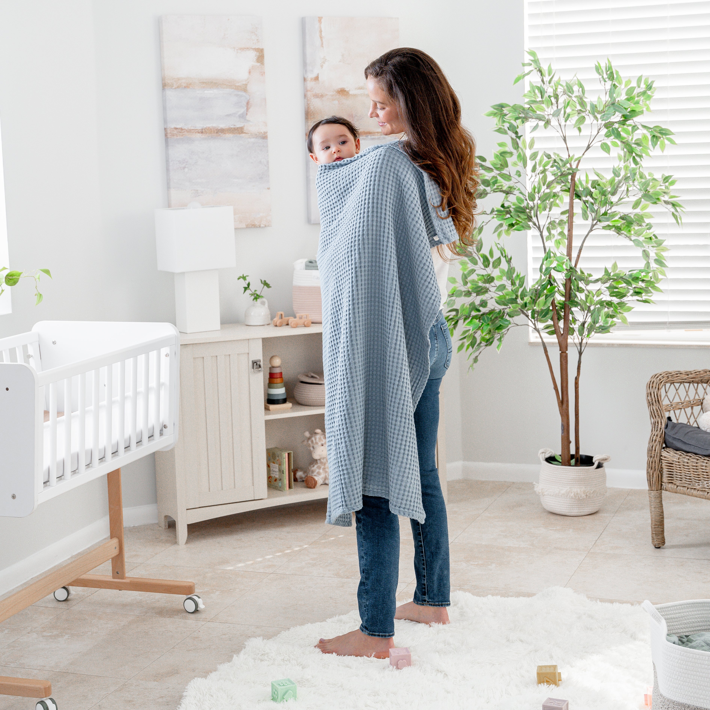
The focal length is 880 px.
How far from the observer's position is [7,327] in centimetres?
271

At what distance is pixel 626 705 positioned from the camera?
1.87 meters

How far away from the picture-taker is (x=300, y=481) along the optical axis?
3.45 meters

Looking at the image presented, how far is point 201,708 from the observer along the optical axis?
1913 millimetres

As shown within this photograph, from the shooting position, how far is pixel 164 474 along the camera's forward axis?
3.20m

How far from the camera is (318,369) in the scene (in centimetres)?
357

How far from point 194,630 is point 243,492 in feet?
2.75

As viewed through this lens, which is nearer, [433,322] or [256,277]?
[433,322]

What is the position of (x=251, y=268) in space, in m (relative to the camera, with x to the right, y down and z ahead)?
(-0.41, -0.34, 3.46)

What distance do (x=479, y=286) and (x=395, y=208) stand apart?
1376 millimetres

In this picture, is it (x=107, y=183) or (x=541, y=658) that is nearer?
(x=541, y=658)

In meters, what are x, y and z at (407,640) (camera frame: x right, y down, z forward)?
(0.13, 0.72, 2.21)

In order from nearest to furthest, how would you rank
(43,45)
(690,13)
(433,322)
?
1. (433,322)
2. (43,45)
3. (690,13)

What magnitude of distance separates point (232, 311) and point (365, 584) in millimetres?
1633

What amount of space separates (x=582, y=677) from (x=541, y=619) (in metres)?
0.31

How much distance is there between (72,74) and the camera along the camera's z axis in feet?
9.94

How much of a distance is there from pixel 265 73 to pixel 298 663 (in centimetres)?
222

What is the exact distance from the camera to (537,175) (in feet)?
10.4

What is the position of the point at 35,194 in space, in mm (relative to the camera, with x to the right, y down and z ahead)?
(-1039, -521, 2859)

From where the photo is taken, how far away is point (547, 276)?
10.2ft

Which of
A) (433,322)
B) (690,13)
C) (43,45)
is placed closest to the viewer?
(433,322)

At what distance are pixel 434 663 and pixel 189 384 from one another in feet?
4.55

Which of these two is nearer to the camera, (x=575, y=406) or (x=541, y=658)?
(x=541, y=658)
